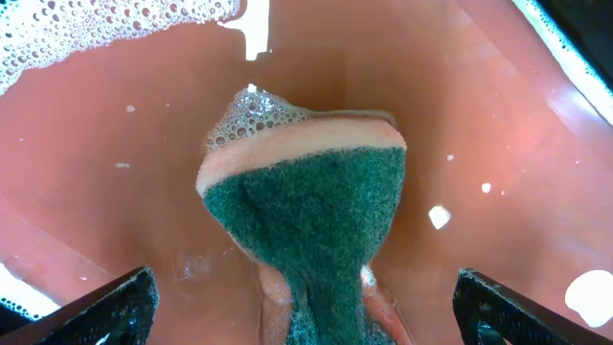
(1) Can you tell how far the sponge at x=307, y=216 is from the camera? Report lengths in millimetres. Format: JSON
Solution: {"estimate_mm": 77}
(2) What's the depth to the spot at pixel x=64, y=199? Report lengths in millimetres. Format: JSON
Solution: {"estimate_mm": 95}
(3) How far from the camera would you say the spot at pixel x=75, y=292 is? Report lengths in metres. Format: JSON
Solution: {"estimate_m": 0.103}
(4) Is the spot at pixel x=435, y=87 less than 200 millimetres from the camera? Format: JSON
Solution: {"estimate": true}
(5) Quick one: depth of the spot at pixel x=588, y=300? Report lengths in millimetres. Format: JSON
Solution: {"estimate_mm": 112}
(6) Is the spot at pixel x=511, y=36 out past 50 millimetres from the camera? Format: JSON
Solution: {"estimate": true}
